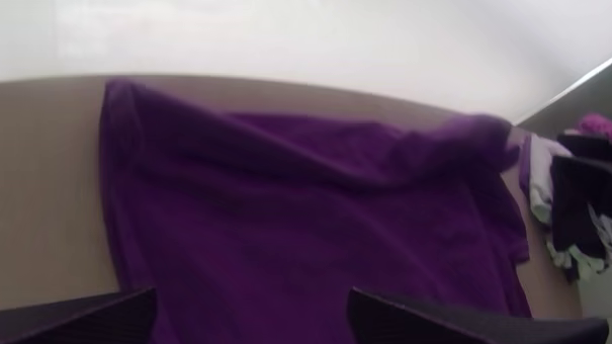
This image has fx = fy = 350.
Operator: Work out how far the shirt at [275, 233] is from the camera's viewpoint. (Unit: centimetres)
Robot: approximately 26.2 centimetres
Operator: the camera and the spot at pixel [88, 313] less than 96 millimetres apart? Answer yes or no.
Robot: yes
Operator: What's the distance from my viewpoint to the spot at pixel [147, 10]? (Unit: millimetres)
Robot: approximately 375 millimetres
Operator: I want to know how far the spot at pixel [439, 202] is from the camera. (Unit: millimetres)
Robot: approximately 381 millimetres
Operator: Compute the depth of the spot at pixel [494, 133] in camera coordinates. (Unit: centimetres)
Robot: approximately 37.2 centimetres
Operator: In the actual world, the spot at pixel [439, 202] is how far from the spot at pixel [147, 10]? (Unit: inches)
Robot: approximately 16.6 inches
